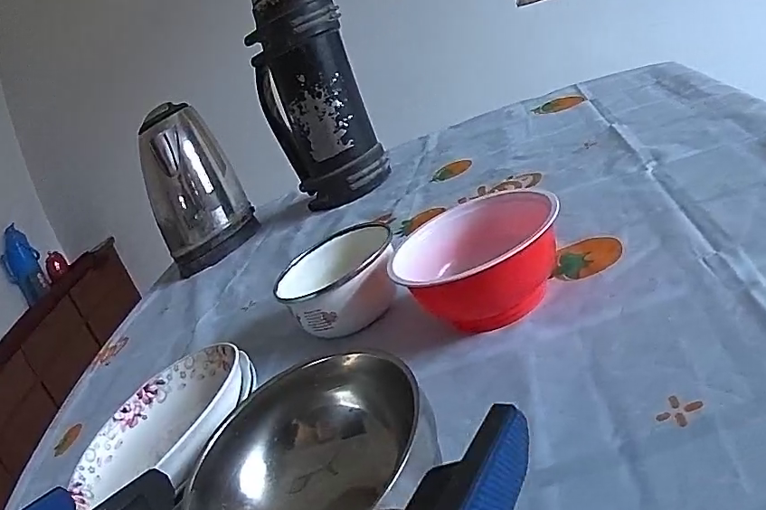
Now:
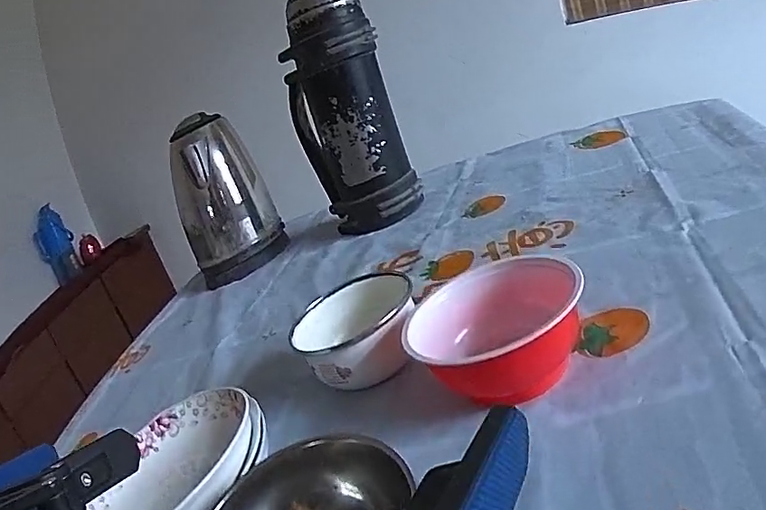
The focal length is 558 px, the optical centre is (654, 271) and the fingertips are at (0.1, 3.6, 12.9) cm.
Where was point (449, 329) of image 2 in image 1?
[432, 258]
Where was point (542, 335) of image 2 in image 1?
[523, 250]
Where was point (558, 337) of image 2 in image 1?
[537, 255]
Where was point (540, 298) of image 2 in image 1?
[518, 223]
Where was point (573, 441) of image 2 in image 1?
[559, 351]
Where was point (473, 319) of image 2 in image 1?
[455, 248]
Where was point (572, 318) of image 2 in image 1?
[550, 238]
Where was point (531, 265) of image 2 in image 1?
[507, 198]
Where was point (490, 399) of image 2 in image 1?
[476, 324]
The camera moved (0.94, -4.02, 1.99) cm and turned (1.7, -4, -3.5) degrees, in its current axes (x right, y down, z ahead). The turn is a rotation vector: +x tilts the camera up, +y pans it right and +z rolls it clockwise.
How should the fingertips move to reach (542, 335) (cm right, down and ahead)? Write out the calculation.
In image 1: (523, 250)
Lens distortion: small
Without the rotation = (523, 250) rotated by (-1.7, 4, 3.5) degrees = (565, 260)
Parallax in y = 260 - 335 = -75 px
Pixels from centre = 260 - 271 = -11 px
Depth = (focal length * move down - pixels from centre * move ahead) / parallax = (558 * (-4.02) - (-11) * 1.99) / (-75) = (-2243.16 - (-21.89)) / (-75) = -2221.27 / (-75) = 29.6 cm
Right of the camera ≈ -6.1 cm
Down from the camera ≈ 3.5 cm
Offset = (right, down, depth) - fingertips = (-6.1, 3.5, 29.6) - (0.1, 3.6, 12.9) = (-6.2, -0.1, 16.7) cm
Between the fingers? no
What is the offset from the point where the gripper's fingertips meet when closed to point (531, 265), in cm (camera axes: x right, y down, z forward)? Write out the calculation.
In image 1: (507, 198)
Lens distortion: small
Without the rotation = (507, 198) rotated by (-1.7, 4, 3.5) degrees = (553, 208)
Parallax in y = 208 - 265 = -57 px
Pixels from centre = 208 - 271 = -63 px
Depth = (focal length * move down - pixels from centre * move ahead) / parallax = (558 * (-4.02) - (-63) * 1.99) / (-57) = (-2243.16 - (-125.37)) / (-57) = -2117.79 / (-57) = 37.2 cm
Right of the camera ≈ -8.4 cm
Down from the camera ≈ -0.4 cm
Offset = (right, down, depth) - fingertips = (-8.4, -0.4, 37.2) - (0.1, 3.6, 12.9) = (-8.5, -4.0, 24.3) cm
Between the fingers? no
